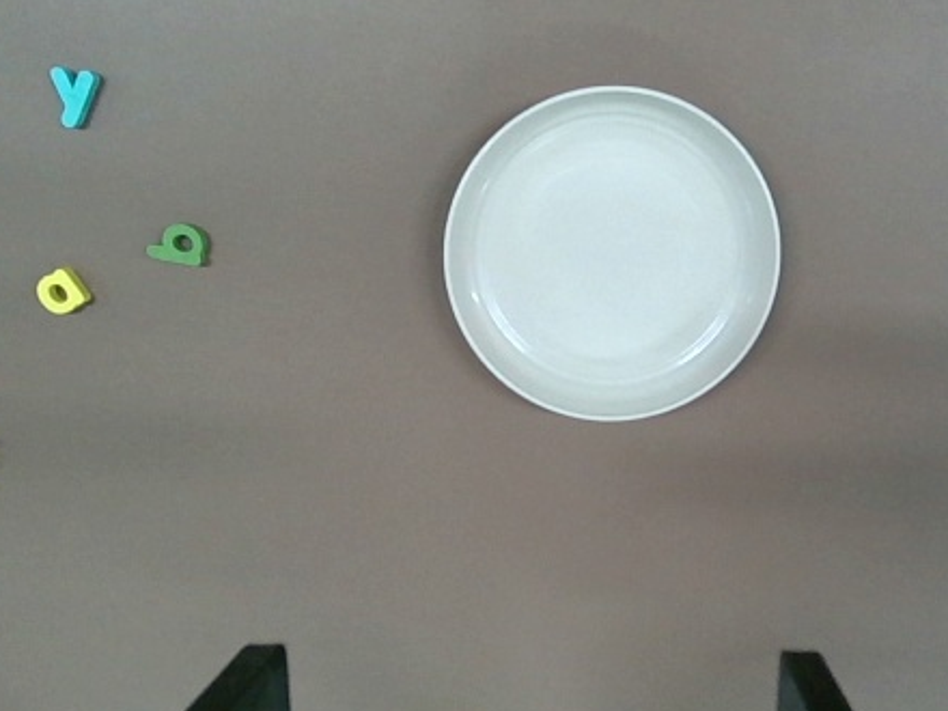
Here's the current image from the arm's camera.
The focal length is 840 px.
Prompt: is the beige plate thinner than 4 inches across
a) No
b) Yes
Response: a

Prompt: Find the distance between the beige plate and the camera.
a) 20 inches
b) 9 inches
Response: a

